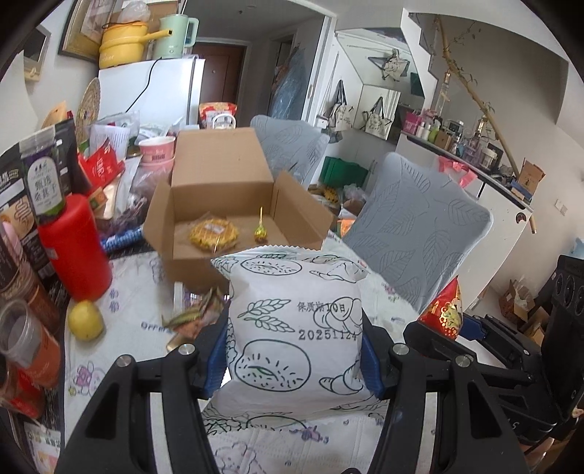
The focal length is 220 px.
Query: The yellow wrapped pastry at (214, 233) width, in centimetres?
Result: ~9.3 cm
